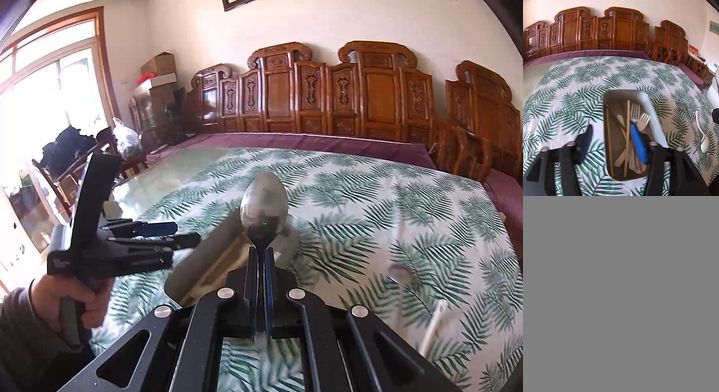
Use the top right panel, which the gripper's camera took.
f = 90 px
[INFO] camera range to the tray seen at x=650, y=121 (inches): 8.7
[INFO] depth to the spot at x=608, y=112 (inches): 9.8
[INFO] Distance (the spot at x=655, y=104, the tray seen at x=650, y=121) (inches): 3.8
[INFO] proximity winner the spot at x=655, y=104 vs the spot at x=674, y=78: spot at x=655, y=104
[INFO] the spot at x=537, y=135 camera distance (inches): 6.2
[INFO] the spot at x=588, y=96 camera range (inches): 11.3
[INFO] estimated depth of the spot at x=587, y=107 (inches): 10.0
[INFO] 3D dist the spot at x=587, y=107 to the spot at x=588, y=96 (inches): 1.9
